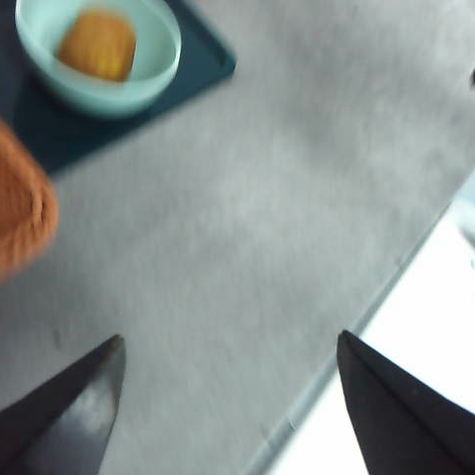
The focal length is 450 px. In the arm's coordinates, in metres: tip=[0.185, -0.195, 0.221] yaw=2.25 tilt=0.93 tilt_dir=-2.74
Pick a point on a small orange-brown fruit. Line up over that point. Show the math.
Small orange-brown fruit: at (99, 45)
Where the gripper would land: (125, 432)
Offset right in the image ≈ -0.061 m
Offset up in the image ≈ 0.268 m
Image right, in the arm's axes = (cos(yaw), sin(yaw)) = (cos(2.25), sin(2.25)) = (-0.628, 0.778)
Image up, in the arm's axes = (-sin(yaw), cos(yaw)) = (-0.778, -0.628)
Move = offset right × image right + offset up × image up = -0.061 × (-0.628, 0.778) + 0.268 × (-0.778, -0.628) = (-0.170, -0.216) m
New position = tip + move = (0.185, -0.195) + (-0.170, -0.216) = (0.015, -0.411) m
Distance to move = √((-0.170)² + (-0.216)²) = 0.275 m
Lined up to begin with (within 0.02 m)? 0.275 ≥ 0.02, so no
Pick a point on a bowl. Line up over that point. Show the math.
Bowl: at (42, 20)
Where the gripper would land: (125, 432)
Offset right in the image ≈ -0.108 m
Offset up in the image ≈ 0.296 m
Image right, in the arm's axes = (cos(yaw), sin(yaw)) = (cos(2.25), sin(2.25)) = (-0.628, 0.778)
Image up, in the arm's axes = (-sin(yaw), cos(yaw)) = (-0.778, -0.628)
Move = offset right × image right + offset up × image up = -0.108 × (-0.628, 0.778) + 0.296 × (-0.778, -0.628) = (-0.162, -0.270) m
New position = tip + move = (0.185, -0.195) + (-0.162, -0.270) = (0.023, -0.465) m
Distance to move = √((-0.162)² + (-0.270)²) = 0.315 m
Lined up to begin with (within 0.02 m)? 0.315 ≥ 0.02, so no
